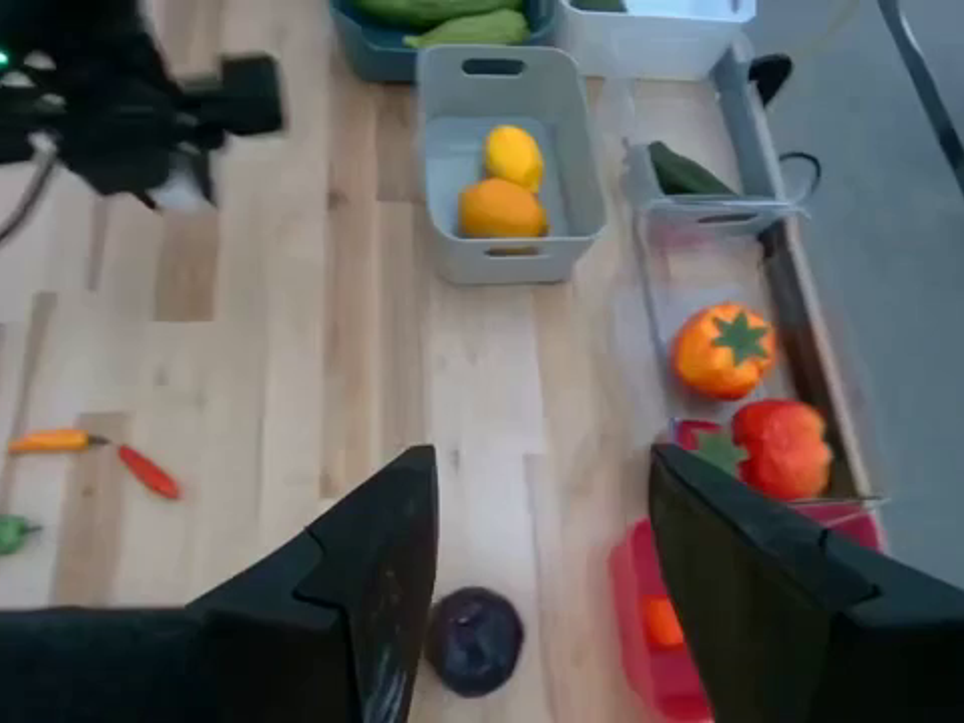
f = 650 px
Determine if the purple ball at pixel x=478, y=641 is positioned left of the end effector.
yes
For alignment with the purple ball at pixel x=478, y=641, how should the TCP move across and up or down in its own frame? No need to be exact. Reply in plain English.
In gripper coordinates, pointing the fingers straight at the purple ball at pixel x=478, y=641 calls for a shift of 1 centimeter left and 25 centimeters down.
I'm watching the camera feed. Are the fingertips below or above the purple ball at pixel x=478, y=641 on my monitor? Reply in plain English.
The fingertips appear above the purple ball at pixel x=478, y=641 in the 2D image.
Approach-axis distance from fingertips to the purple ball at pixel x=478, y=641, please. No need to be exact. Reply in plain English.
The approach-axis offset between the TCP and the purple ball at pixel x=478, y=641 is 22 centimeters.
